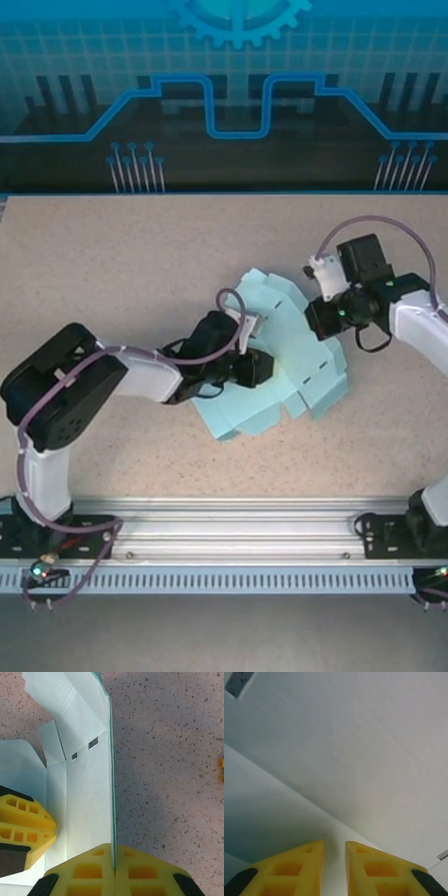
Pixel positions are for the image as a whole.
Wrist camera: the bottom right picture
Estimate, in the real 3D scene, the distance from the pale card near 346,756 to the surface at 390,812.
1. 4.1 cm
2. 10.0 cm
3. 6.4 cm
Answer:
1
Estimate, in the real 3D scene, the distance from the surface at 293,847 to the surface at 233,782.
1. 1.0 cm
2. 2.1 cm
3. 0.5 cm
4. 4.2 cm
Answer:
4
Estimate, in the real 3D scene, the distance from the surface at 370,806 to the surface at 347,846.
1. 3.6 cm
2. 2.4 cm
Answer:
2
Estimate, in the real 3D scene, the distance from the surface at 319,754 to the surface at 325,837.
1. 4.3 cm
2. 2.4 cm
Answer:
1
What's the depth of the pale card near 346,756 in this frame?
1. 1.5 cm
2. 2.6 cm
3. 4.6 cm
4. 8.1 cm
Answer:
4
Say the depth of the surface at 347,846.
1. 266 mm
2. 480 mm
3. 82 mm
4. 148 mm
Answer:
3
